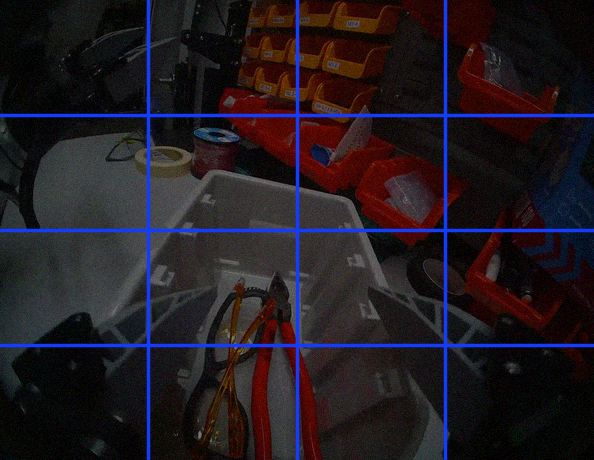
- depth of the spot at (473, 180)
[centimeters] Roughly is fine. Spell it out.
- Thirty-three centimetres.
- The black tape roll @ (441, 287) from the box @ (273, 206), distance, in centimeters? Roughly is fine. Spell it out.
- Twenty-nine centimetres.
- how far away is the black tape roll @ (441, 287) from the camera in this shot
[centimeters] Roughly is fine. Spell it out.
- Thirty-two centimetres.
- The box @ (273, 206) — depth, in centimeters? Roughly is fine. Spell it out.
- Twenty-one centimetres.
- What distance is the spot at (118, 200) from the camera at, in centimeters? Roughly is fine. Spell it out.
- Thirty-four centimetres.
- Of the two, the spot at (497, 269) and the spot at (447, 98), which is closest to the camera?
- The spot at (497, 269).
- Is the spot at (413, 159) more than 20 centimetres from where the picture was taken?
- Yes.
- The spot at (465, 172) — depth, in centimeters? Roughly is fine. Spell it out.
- Thirty-four centimetres.
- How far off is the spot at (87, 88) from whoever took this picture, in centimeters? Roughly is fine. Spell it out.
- Thirteen centimetres.
